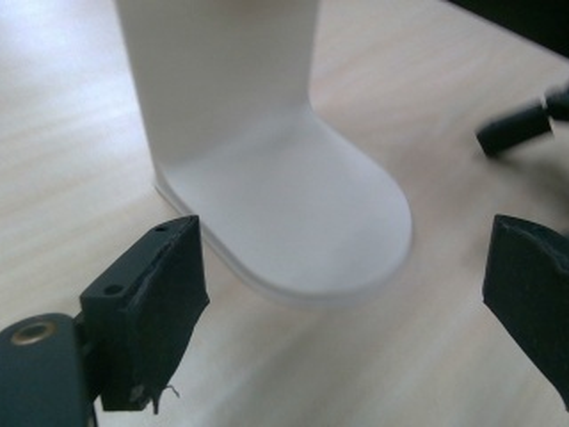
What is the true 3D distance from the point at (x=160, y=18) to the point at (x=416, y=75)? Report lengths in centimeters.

Roughly 21.7cm.

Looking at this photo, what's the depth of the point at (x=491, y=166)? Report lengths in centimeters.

Roughly 24.5cm.

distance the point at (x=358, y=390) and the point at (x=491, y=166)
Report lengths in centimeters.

Roughly 17.3cm.

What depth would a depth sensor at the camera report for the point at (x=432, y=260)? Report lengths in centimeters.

Roughly 19.6cm.

